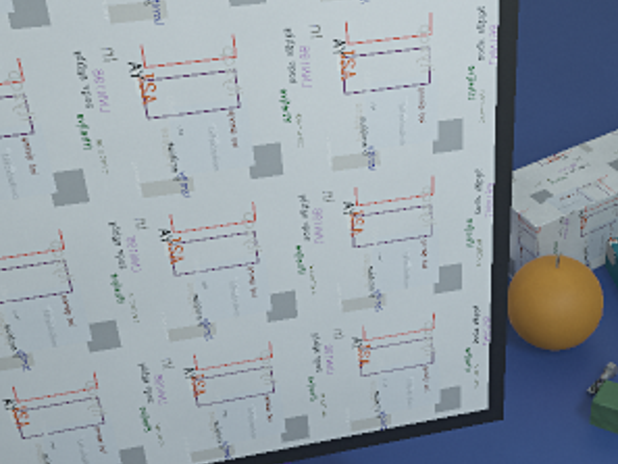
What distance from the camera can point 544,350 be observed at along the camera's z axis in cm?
86.8

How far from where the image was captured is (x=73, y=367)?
1.820ft

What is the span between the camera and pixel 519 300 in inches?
33.15

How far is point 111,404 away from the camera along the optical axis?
571mm

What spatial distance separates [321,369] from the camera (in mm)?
581
